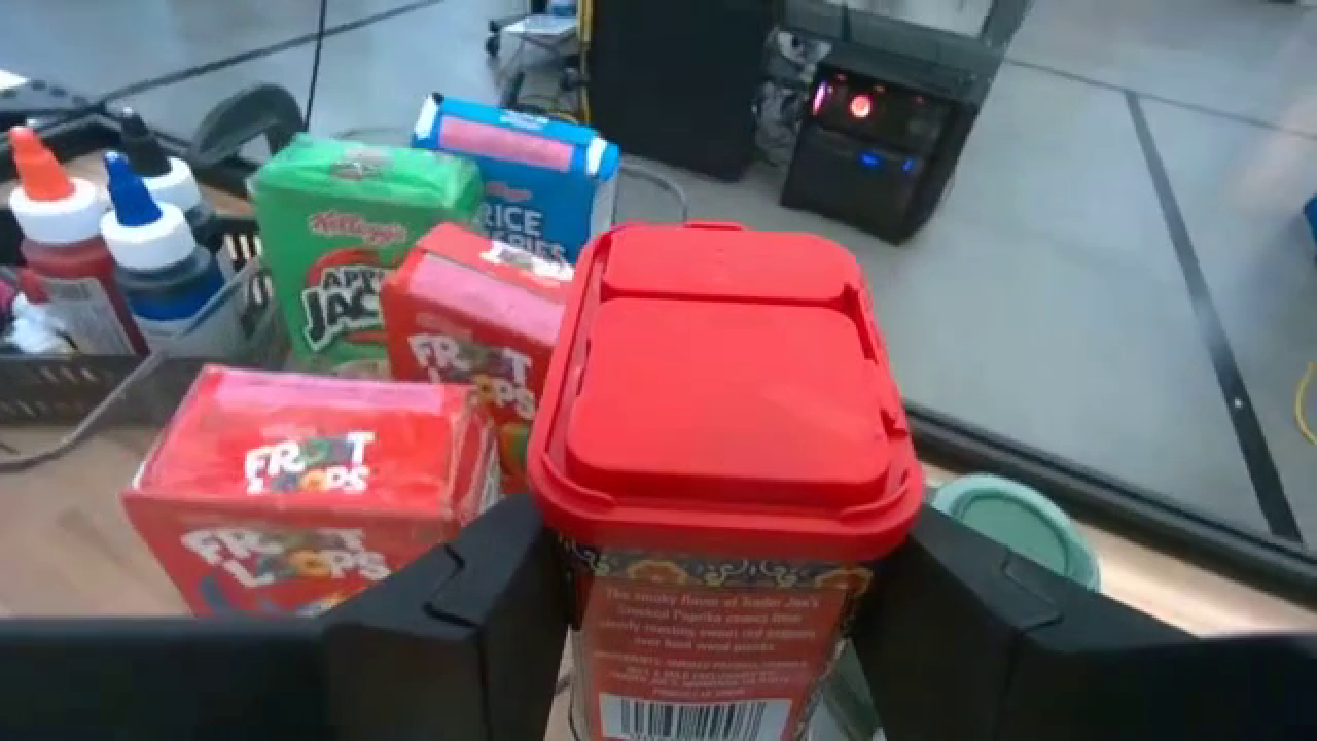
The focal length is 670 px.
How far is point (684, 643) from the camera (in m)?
0.09
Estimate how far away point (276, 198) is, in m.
0.24
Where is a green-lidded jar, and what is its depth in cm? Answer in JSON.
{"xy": [984, 501], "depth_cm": 19.1}
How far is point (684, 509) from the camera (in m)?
0.08
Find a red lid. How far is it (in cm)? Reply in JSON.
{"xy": [721, 439], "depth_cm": 8.0}
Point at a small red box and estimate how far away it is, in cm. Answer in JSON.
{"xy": [313, 474], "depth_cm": 15.4}
